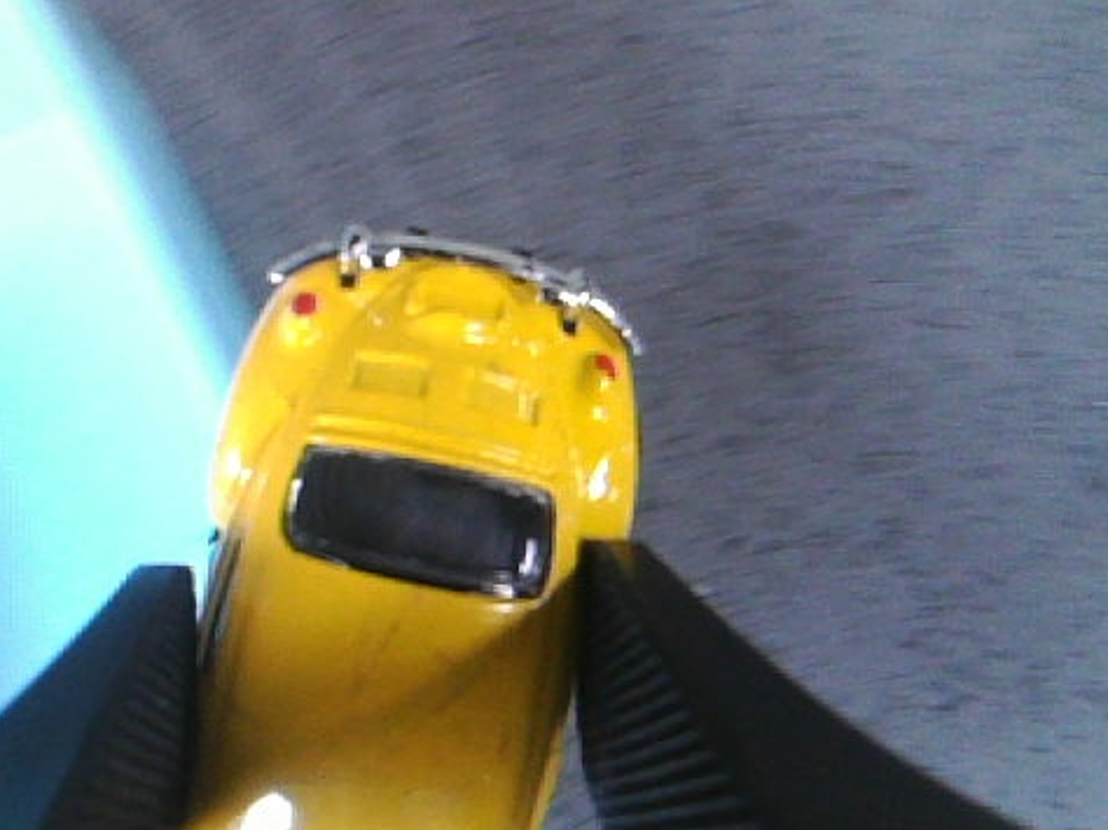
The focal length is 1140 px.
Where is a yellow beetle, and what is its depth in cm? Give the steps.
Pixel: (426, 445)
Edge pixels: (214, 581), (573, 624)
Size in pixels = √((573 - 214)² + (624 - 581)²) = 362 px
Real size ≈ 3.6 cm
Depth = focal length · real size / size in pixels = 1140 · 3.6 / 362 = 11.3 cm
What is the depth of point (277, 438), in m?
0.115
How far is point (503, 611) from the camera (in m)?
0.109
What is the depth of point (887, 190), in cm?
33.3
